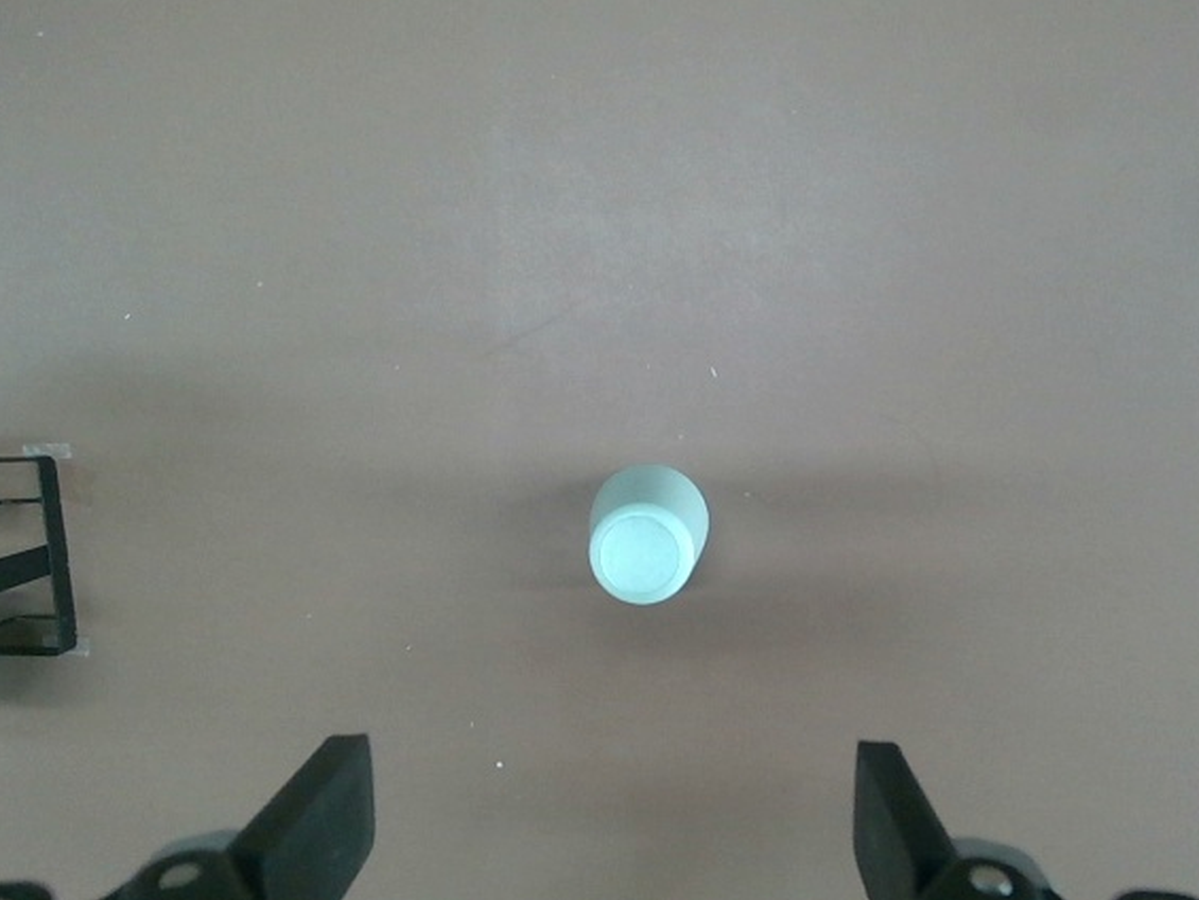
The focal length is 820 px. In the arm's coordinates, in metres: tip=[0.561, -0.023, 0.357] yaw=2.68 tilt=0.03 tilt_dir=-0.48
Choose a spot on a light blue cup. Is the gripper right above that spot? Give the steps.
Light blue cup: at (650, 514)
Where the gripper would land: (666, 511)
Gap right in the picture: about -0.008 m
Gap up in the picture: about -0.001 m
Picture right, in the arm's axes = (cos(yaw), sin(yaw)) = (cos(2.68), sin(2.68)) = (-0.895, 0.445)
Picture up, in the arm's axes = (-sin(yaw), cos(yaw)) = (-0.445, -0.895)
Move = gap right * picture right + gap up * picture up = -0.008 * (-0.895, 0.445) + (-0.001) * (-0.445, -0.895) = (0.008, -0.003) m
Target = tip + move = (0.561, -0.023) + (0.008, -0.003) = (0.569, -0.026) m
Length of the move = sqrt(0.008^2 + (-0.003)^2) = 0.009 m
Lined up (within 0.02 m)? 0.009 < 0.02, so yes
